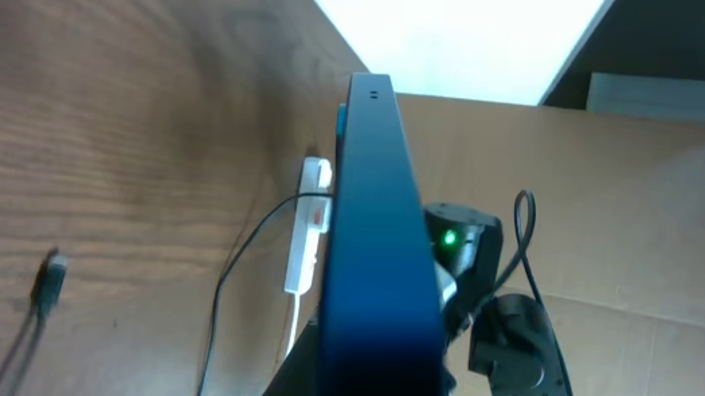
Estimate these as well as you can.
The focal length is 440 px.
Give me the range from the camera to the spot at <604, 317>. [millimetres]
about 891 mm
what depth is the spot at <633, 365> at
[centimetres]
about 87.6 cm
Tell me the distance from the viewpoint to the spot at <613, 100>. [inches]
about 37.3 in
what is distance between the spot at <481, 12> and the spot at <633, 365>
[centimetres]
about 77.9 cm
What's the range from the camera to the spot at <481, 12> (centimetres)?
about 54.6 cm
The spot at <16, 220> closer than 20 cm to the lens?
no
